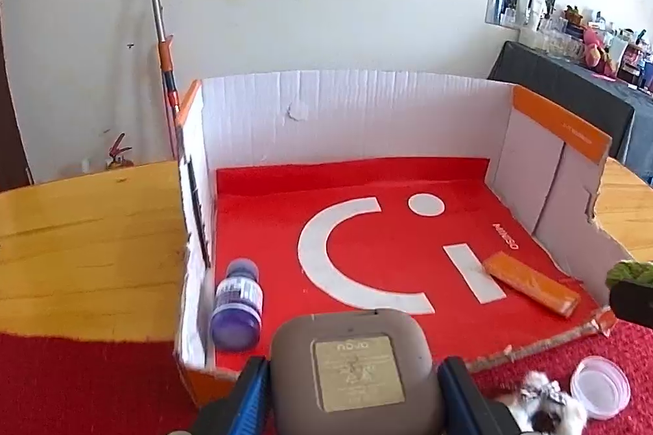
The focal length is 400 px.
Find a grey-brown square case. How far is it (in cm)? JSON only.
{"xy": [358, 396], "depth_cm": 10.5}
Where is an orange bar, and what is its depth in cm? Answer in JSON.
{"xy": [533, 284], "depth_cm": 26.4}
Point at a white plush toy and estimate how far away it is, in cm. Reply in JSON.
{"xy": [546, 409], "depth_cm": 19.1}
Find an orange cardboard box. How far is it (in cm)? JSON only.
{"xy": [355, 101], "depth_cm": 32.0}
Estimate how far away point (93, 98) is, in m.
1.036
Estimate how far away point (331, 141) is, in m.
0.336
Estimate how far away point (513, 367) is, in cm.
22.7
